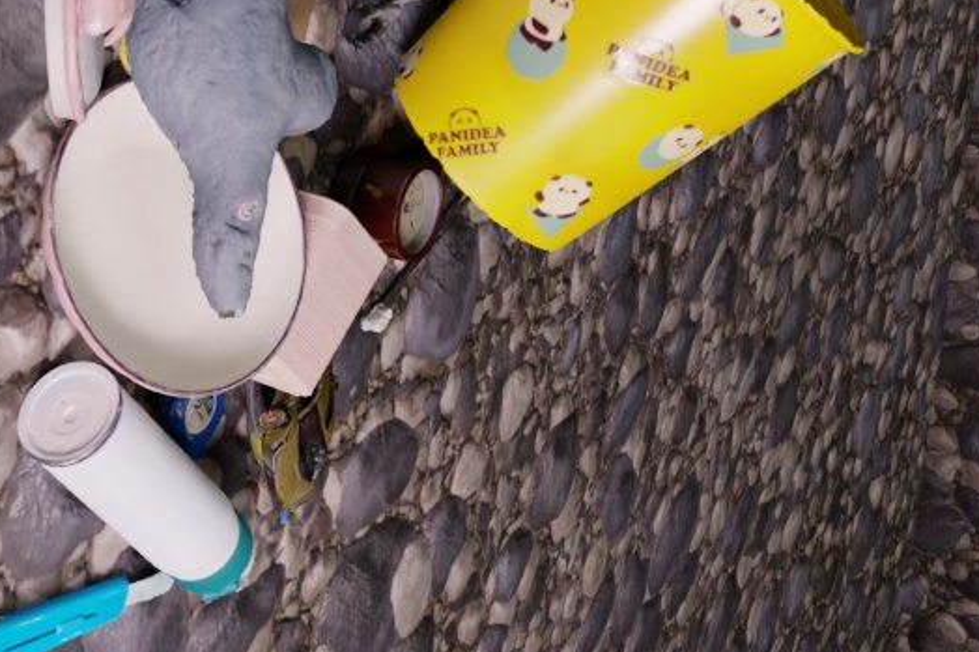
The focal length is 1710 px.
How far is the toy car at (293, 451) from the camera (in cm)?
118.5
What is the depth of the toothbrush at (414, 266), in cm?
135.1
